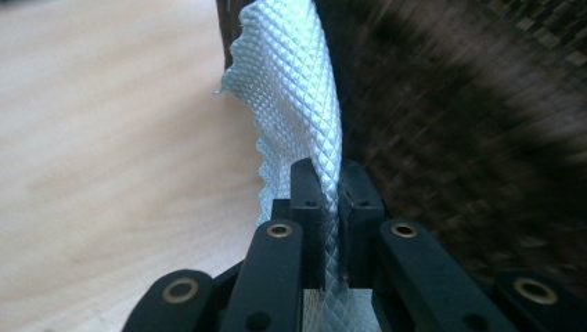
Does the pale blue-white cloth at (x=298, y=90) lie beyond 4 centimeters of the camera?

yes

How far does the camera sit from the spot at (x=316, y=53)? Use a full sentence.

The spot at (x=316, y=53) appears at a camera distance of 9.7 centimeters.

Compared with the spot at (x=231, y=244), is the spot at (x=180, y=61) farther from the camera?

yes

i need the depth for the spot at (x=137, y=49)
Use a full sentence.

The distance from the camera to the spot at (x=137, y=49) is 23.4 centimeters.

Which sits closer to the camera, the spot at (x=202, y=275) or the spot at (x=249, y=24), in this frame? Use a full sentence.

In the comparison between the spot at (x=202, y=275) and the spot at (x=249, y=24), the closer to the camera is the spot at (x=202, y=275).

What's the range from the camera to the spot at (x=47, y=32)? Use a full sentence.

The estimated depth of the spot at (x=47, y=32) from the camera is 23.7 centimeters.

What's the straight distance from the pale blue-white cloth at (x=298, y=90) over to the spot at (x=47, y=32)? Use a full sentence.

The 3D distance between the pale blue-white cloth at (x=298, y=90) and the spot at (x=47, y=32) comes to 25.5 centimeters.

